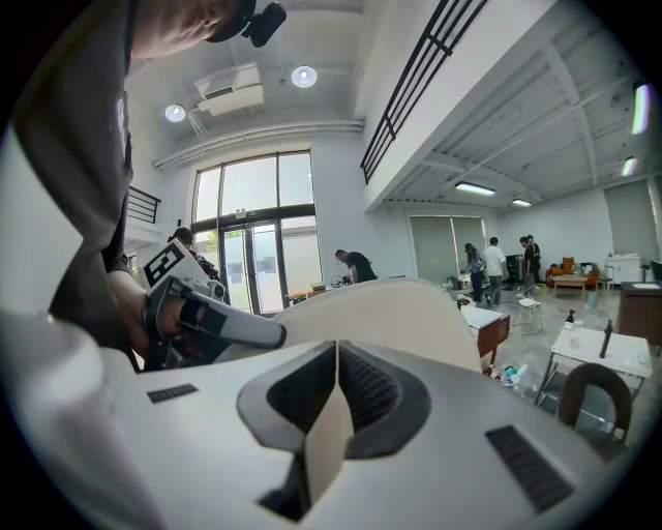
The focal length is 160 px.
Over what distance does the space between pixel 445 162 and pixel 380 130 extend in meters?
1.49

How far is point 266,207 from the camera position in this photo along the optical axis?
365.3 cm

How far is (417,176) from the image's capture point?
8.237 ft

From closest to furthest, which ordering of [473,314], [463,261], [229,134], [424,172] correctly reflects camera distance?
[473,314] < [424,172] < [229,134] < [463,261]

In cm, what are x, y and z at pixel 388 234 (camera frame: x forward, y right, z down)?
(372.7, 133.3, -71.6)

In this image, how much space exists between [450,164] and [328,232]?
8.863 feet

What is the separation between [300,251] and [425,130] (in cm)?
327.7

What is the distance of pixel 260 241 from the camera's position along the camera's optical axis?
3.65 metres

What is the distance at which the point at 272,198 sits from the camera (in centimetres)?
367.9

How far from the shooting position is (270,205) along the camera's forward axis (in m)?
3.67

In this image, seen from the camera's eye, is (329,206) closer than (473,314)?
No

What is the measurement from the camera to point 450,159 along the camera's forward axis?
1793 millimetres

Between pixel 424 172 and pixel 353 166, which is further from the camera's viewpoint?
pixel 353 166

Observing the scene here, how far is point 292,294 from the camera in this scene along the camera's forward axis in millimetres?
3515

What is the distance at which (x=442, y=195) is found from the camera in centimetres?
265.9

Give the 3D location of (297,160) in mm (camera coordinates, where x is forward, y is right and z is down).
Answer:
(3777, -1018, -2803)

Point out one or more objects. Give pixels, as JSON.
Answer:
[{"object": "cushion", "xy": [403, 316]}]

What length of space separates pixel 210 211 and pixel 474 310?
18.801 ft
